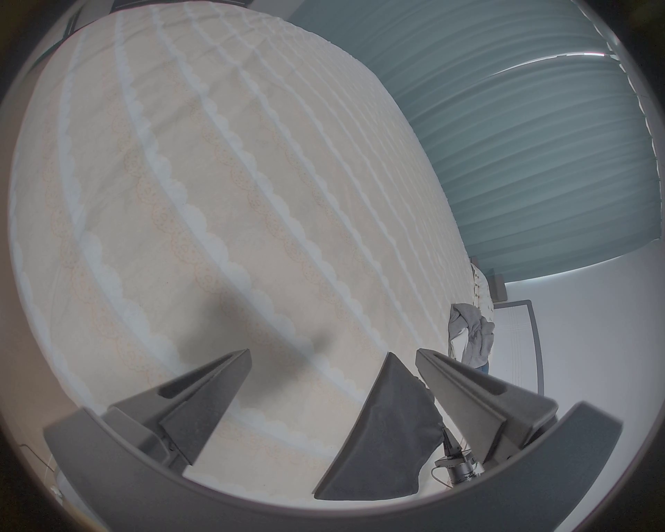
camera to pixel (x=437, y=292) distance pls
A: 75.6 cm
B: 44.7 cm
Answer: B
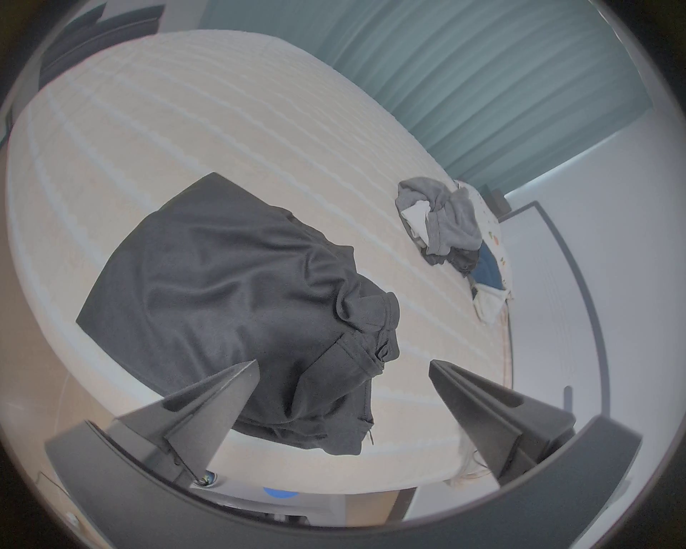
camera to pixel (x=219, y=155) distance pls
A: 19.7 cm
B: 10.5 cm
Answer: A
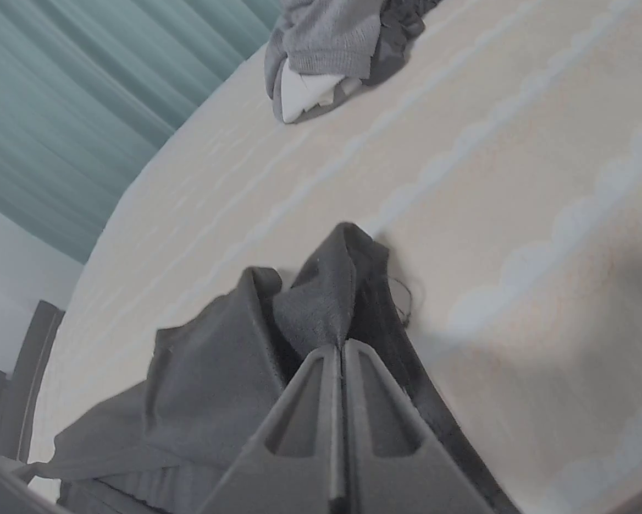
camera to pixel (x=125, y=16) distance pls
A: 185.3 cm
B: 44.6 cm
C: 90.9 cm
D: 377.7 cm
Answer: C
